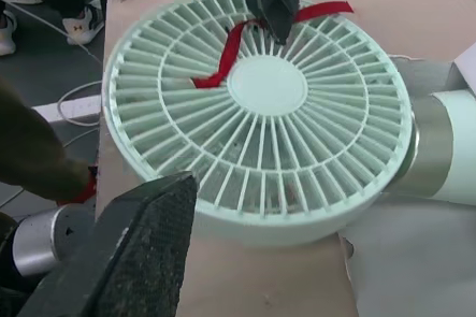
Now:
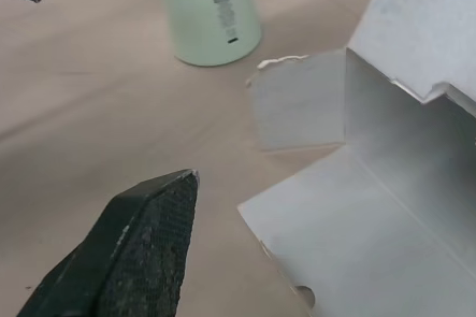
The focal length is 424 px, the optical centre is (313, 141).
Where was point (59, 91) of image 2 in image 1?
hidden
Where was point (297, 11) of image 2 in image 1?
[455, 21]
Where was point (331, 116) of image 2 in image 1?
hidden
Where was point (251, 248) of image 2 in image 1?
hidden
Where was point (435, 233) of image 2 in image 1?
out of view
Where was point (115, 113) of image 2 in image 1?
hidden
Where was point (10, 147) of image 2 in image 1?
hidden
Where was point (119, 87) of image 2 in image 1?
hidden
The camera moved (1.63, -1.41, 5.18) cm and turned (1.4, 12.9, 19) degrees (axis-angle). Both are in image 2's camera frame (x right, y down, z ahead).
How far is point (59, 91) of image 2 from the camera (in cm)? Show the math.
In image 1: hidden, so can't triangulate
Depth by eye ≈ 33.0 cm
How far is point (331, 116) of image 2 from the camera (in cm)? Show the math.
In image 1: hidden, so can't triangulate
Depth by eye ≈ 26.7 cm
